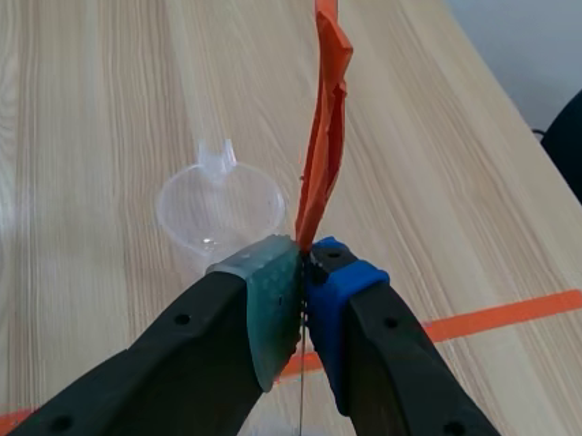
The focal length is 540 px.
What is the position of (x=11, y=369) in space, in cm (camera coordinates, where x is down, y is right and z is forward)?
(11.7, -21.3, 42.6)

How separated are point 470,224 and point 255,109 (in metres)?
0.272

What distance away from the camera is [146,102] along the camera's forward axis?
2.016 feet

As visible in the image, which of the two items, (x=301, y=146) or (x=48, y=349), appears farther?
(x=301, y=146)

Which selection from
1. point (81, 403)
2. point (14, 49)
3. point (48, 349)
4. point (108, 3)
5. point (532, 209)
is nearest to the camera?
point (81, 403)

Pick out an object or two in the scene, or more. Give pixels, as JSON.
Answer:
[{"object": "orange strip", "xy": [325, 101]}]

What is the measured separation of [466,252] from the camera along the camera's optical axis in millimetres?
512

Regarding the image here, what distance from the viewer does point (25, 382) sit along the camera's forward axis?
1.379ft

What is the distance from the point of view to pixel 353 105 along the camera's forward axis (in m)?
0.634

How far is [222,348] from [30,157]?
0.532m

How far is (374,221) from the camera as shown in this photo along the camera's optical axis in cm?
53.1

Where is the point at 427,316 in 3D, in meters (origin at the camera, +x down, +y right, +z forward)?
(0.089, 0.123, 0.467)

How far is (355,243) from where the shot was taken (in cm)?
51.4

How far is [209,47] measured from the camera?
0.682m

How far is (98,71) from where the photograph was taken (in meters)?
0.641

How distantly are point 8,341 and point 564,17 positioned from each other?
0.957m

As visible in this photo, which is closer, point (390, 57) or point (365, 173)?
point (365, 173)

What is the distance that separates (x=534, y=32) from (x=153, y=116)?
0.732m
